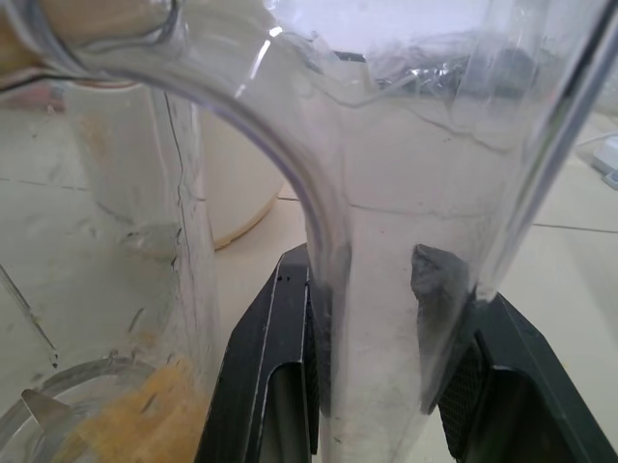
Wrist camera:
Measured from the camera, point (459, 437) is 66 millimeters away.
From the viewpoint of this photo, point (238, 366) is 58 millimeters away.
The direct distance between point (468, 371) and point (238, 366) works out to 38 millimeters.
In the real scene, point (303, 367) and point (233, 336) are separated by 12 millimeters, point to point.
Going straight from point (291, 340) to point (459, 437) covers 34 millimeters.
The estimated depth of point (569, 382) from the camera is 56 millimeters.
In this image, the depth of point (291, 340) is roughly 62 millimeters.
